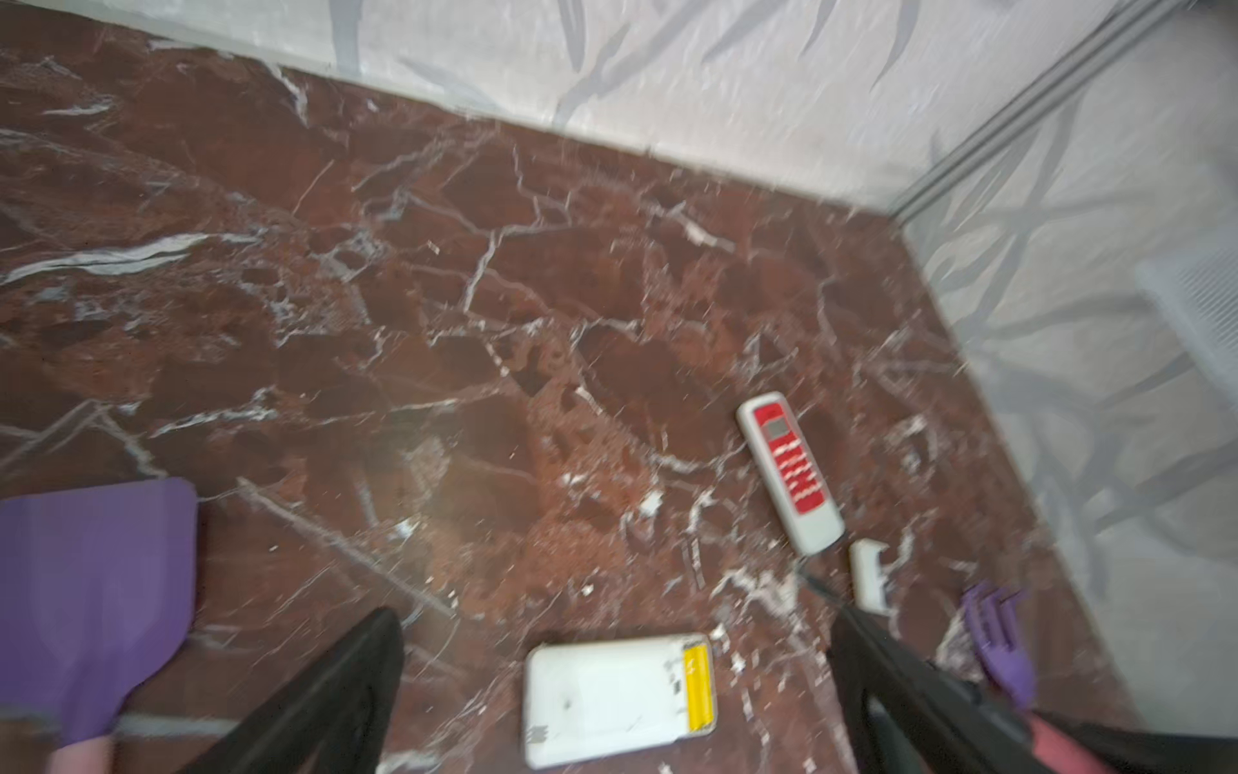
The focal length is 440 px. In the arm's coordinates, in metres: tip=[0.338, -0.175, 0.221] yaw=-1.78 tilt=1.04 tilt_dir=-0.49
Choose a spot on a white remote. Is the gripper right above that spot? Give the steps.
White remote: at (806, 506)
Going straight down, the gripper lands at: (460, 642)
Gap right in the image ≈ 0.272 m
Gap up in the image ≈ 0.097 m
Image right, in the arm's axes = (cos(yaw), sin(yaw)) = (cos(-1.78), sin(-1.78)) = (-0.208, -0.978)
Image up, in the arm's axes = (-sin(yaw), cos(yaw)) = (0.978, -0.208)
Move = gap right × image right + gap up × image up = 0.272 × (-0.208, -0.978) + 0.097 × (0.978, -0.208) = (0.038, -0.286) m
Goal = tip + move = (0.338, -0.175) + (0.038, -0.286) = (0.376, -0.461) m
Length of the move = √(0.038² + (-0.286)²) = 0.289 m
Lined up (within 0.02 m)? 0.289 ≥ 0.02, so no
